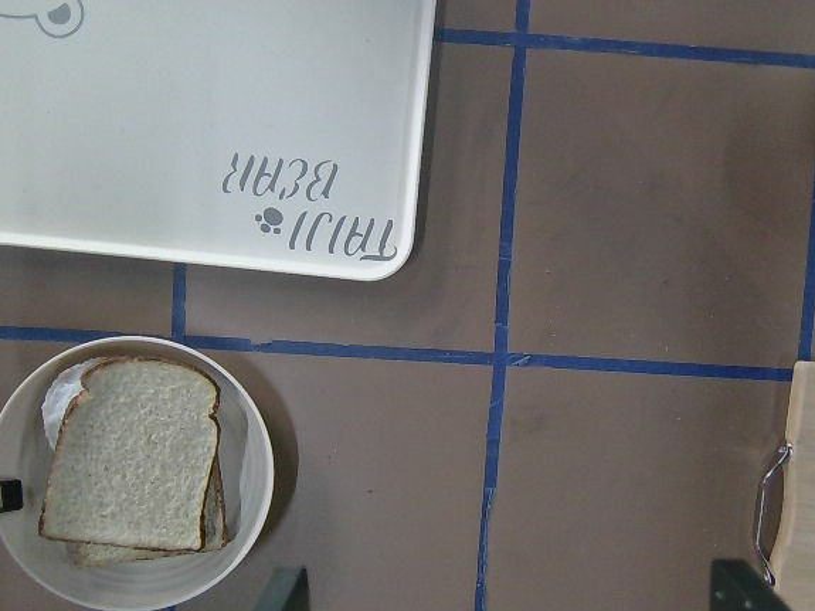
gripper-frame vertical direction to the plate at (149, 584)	down
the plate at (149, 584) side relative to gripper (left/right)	left
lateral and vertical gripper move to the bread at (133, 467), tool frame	left: 24.3 centimetres; down: 6.7 centimetres
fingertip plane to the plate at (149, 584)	32.2 centimetres
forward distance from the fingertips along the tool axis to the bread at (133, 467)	30.3 centimetres
